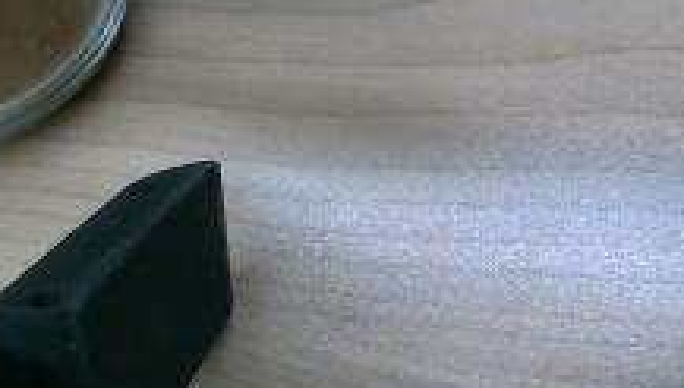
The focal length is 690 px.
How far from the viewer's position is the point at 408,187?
3.50 inches

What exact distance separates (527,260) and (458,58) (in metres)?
0.031

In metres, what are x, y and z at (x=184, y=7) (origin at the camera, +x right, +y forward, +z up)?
(-0.024, 0.107, 0.028)

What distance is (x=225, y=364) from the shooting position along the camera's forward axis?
0.278 ft

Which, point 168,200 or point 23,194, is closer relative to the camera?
point 168,200

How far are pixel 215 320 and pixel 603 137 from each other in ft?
0.173

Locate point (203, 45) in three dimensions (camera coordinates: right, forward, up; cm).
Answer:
(-2.0, 10.3, 2.2)

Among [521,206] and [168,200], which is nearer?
[168,200]

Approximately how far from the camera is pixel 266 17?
0.104 m

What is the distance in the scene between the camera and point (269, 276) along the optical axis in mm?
88

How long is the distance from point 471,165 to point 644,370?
0.032m

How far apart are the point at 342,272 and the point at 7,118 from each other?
0.046 m

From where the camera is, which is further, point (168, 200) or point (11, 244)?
point (11, 244)

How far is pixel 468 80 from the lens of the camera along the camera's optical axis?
93 millimetres

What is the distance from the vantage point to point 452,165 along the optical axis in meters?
0.089

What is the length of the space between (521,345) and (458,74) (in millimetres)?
38

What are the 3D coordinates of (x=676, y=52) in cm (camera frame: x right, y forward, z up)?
(4.7, 8.9, 2.0)

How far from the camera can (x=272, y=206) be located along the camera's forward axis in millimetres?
91

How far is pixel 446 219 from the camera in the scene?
86mm

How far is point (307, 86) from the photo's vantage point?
98mm
